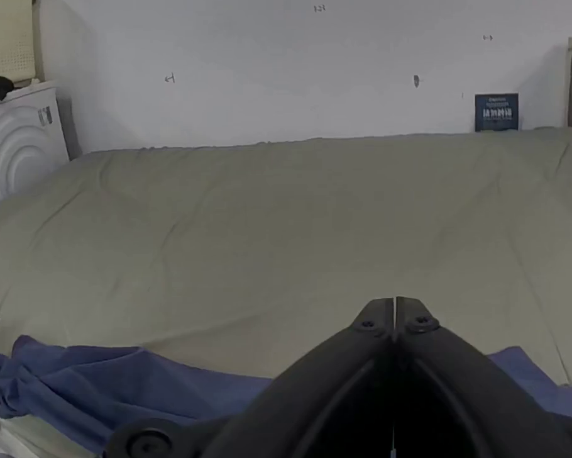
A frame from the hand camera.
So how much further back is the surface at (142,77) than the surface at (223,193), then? 52.0 cm
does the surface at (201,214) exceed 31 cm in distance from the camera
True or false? true
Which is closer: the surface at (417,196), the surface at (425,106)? the surface at (417,196)
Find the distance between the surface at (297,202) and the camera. 77.0 cm
